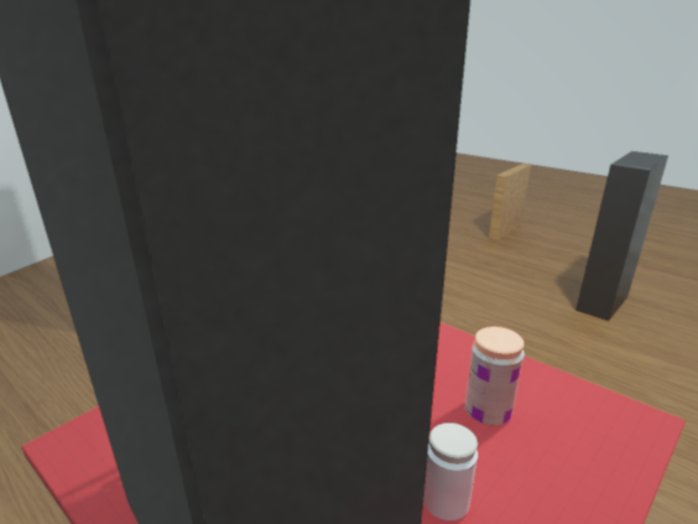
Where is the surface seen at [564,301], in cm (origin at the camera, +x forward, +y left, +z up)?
(260.7, -111.4, -21.0)

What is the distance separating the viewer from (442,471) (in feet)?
1.94

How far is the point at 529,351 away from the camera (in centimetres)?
220.9

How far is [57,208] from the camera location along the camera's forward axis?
37.4cm

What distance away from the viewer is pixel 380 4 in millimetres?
277

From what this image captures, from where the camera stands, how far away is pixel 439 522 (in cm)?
62.7

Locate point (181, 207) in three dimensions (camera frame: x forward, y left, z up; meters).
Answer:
(0.238, 0.081, 0.026)

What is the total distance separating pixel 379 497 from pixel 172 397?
0.26 metres

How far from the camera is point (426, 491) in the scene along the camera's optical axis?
0.63 metres

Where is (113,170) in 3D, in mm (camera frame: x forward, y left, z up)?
(216, 104, 40)

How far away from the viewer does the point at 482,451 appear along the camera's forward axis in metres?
0.73

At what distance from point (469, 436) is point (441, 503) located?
9.4cm

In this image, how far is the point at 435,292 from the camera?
40.2 centimetres

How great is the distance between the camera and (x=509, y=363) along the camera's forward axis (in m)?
0.73
